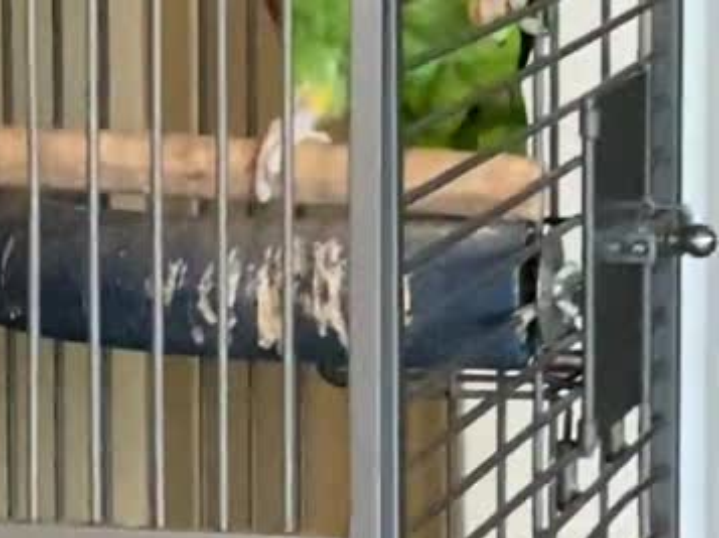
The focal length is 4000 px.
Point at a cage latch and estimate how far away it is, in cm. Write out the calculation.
Location: (655, 236)
Edges: (599, 246), (713, 230)
Span in the image = sqrt((713 - 599)**2 + (246 - 230)**2) = 115 px
Actual span ~ 4.6 cm
Distance = focal length * actual span / span in the image = 4000 * 4.6 / 115 = 160.0 cm
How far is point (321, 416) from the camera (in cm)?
171.0
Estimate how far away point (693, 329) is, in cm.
173.9
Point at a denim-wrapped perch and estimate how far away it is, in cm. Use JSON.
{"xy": [436, 291], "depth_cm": 143.4}
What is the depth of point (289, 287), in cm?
135.2
